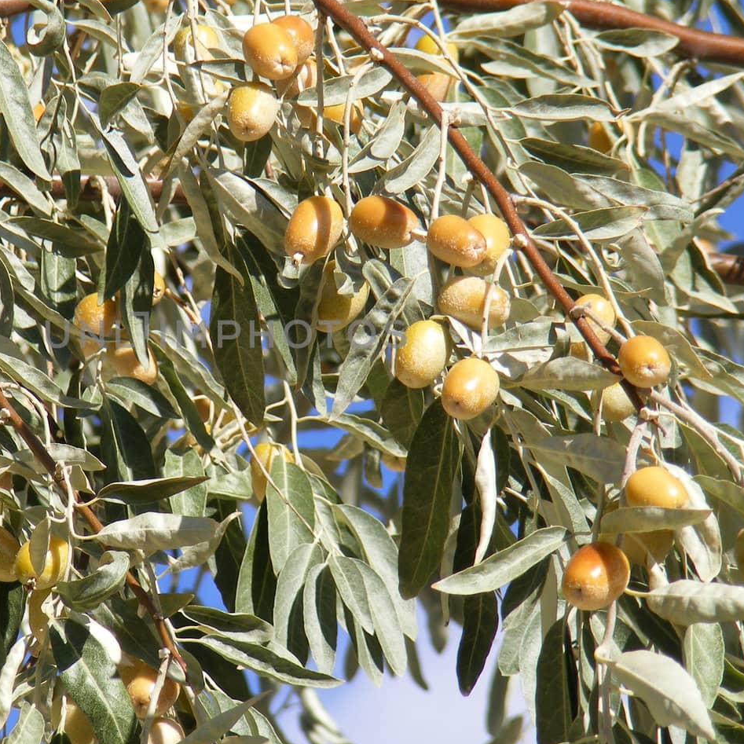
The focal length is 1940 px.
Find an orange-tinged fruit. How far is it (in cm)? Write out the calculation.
Position in the image: (474, 302)
Opposite edges: (438, 294), (510, 310)
Size in the image = sqrt((510 - 438)^2 + (310 - 294)^2) = 74 px
Actual size ≈ 1.5 cm
Distance = focal length * actual size / size in the image = 1940 * 1.5 / 74 = 39.3 cm
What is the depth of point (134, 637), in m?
0.409
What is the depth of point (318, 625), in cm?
43.0
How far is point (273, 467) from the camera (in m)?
0.460
